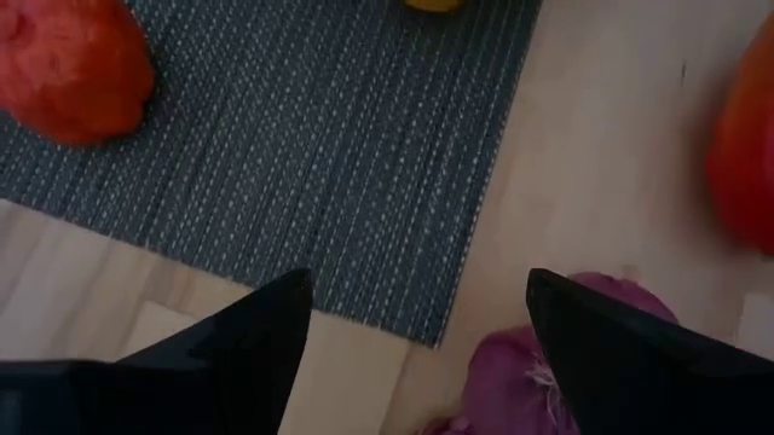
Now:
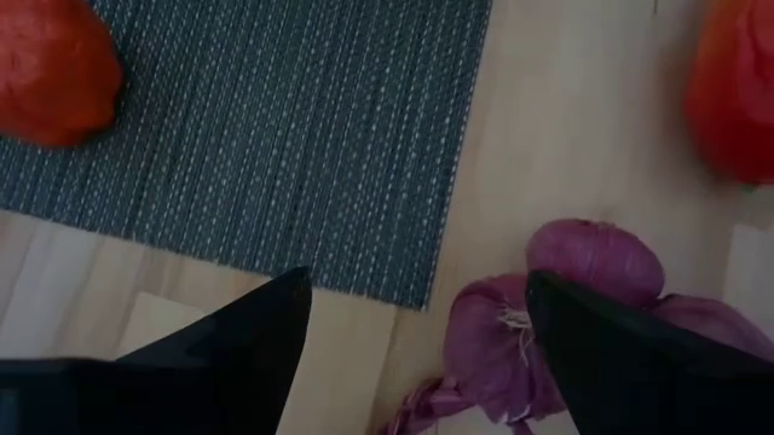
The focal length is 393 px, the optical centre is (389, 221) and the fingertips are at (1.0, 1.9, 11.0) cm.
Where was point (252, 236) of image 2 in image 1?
[269, 256]
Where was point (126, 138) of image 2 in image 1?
[150, 143]
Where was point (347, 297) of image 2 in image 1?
[360, 326]
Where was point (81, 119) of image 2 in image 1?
[109, 122]
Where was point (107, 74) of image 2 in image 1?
[138, 79]
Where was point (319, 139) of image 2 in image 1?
[346, 165]
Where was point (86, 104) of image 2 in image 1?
[116, 108]
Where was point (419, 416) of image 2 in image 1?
out of view
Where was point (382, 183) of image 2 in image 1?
[405, 215]
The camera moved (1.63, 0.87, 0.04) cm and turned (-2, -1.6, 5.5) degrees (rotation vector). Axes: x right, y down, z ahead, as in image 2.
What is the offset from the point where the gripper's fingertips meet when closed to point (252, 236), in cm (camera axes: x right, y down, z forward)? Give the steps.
In image 1: (269, 256)
Lens distortion: small
Corrected for the turn = (269, 256) rotated by (2, 1.6, -5.5) degrees = (284, 253)
Disparity in x = 284 - 252 = 32 px
Pixels from centre = 284 - 389 = -105 px
Depth = (focal length * move right - pixels from centre * move ahead) / disparity = (393 * 1.63 - (-105) * 0.04) / 32 = (640.59 - (-4.2)) / 32 = 644.79 / 32 = 20.1 cm
Right of the camera = (x - centre x) * depth / focal length = (252 - 389) * 20.1 / 393 = -7.0 cm
Down from the camera = (y - centre y) * depth / focal length = (236 - 221) * 20.1 / 393 = 0.8 cm
From the fingertips = (right, down, depth) - fingertips = (-7.0, 0.8, 20.1) - (1.0, 1.9, 11.0) = (-8.0, -1.1, 9.1) cm
Would closing now pinch that exact spot? no
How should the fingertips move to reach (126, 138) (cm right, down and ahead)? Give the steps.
In image 1: (150, 143)
Lens distortion: small
Corrected for the turn = (150, 143) rotated by (2, 1.6, -5.5) degrees = (156, 153)
Disparity in x = 156 - 126 = 30 px
Pixels from centre = 156 - 389 = -233 px
Depth = (focal length * move right - pixels from centre * move ahead) / disparity = (393 * 1.63 - (-233) * 0.04) / 30 = (640.59 - (-9.32)) / 30 = 649.91 / 30 = 21.7 cm
Right of the camera ~ -14.7 cm
Down from the camera ~ -4.6 cm
From the fingertips = (right, down, depth) - fingertips = (-14.7, -4.6, 21.7) - (1.0, 1.9, 11.0) = (-15.7, -6.5, 10.7) cm
Would closing now pinch that exact spot? no
